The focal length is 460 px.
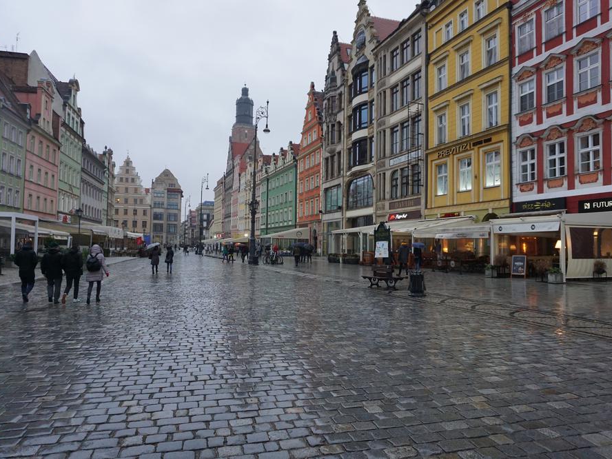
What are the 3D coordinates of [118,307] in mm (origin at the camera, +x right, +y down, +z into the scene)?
(-4699, 1942, 11572)

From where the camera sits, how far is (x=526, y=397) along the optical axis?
4.69m

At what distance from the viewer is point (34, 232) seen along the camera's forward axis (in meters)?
28.1

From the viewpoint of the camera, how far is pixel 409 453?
3415 mm

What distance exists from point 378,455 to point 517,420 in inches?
59.8

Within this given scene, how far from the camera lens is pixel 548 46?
23420mm

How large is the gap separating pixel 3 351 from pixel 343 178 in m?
40.0

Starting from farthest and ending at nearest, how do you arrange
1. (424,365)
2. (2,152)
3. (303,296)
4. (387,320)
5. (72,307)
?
(2,152) → (303,296) → (72,307) → (387,320) → (424,365)

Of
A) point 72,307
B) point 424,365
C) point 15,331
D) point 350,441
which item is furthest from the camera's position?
point 72,307

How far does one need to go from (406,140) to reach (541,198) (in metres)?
13.4

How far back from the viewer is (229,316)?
999cm

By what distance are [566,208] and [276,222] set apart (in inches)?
2079

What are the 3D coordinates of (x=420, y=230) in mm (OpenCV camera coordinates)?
(6513, 58, 25951)

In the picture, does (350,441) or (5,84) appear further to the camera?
(5,84)

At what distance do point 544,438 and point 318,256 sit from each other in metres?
48.4

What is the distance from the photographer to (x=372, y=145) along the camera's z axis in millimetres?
39721

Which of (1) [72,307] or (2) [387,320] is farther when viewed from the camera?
(1) [72,307]

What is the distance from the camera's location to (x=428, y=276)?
906 inches

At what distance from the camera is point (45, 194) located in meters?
48.0

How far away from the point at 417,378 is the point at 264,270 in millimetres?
23672

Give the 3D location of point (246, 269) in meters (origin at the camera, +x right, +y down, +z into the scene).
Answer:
(-3.92, 2.61, 30.25)

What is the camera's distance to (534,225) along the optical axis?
19.3 m
